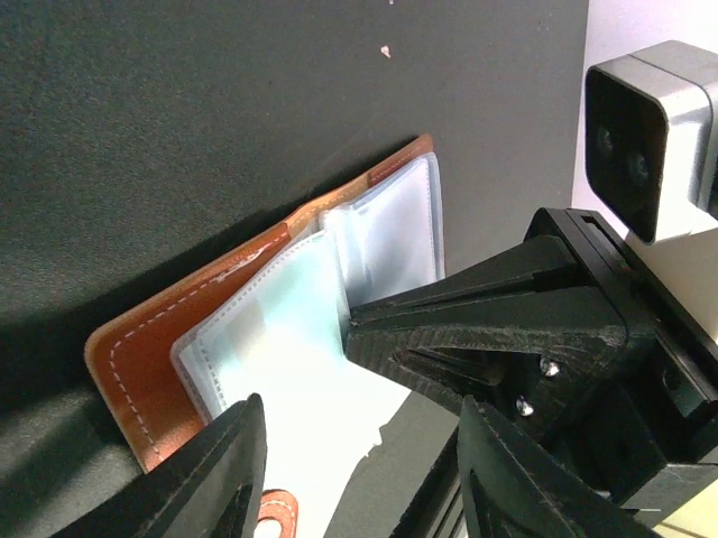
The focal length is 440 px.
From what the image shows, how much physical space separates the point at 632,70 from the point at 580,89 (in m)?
0.507

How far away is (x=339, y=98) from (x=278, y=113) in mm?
29

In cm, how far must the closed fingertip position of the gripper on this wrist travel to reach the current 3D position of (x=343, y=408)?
6.2

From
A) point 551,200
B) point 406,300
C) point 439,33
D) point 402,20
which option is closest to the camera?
point 406,300

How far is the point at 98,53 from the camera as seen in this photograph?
3.14 inches

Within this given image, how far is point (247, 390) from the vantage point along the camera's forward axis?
113 mm

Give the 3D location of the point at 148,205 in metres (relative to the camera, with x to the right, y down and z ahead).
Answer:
(-0.045, -0.014, 0.092)

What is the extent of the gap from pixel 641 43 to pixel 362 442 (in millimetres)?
639

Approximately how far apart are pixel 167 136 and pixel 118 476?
0.074 m

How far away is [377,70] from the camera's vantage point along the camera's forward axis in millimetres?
158

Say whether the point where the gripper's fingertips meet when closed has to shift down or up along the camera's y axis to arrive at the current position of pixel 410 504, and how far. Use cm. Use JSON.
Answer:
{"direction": "down", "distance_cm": 9.7}

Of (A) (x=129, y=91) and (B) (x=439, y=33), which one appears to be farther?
(B) (x=439, y=33)

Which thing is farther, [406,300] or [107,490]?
[406,300]

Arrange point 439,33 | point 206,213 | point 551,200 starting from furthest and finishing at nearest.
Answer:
point 551,200 > point 439,33 > point 206,213

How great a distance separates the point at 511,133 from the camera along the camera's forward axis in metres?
0.309

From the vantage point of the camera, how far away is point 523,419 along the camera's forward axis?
5.78 inches

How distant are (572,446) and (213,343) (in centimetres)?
11.8

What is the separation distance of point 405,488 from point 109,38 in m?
0.230

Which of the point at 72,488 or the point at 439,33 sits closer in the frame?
the point at 72,488

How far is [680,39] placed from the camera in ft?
1.769

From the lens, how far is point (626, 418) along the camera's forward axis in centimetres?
12.7

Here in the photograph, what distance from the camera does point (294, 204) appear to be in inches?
5.13

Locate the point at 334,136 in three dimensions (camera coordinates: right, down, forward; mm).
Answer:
(-8, -44, 142)

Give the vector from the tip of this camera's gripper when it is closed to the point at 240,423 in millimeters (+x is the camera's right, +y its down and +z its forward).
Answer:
(-22, -6, -17)

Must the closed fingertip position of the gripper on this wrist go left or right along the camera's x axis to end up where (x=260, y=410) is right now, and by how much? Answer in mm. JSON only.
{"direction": "left", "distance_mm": 22}

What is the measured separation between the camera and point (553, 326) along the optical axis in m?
0.124

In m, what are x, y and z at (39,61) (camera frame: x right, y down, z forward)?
(-0.054, -0.035, 0.073)
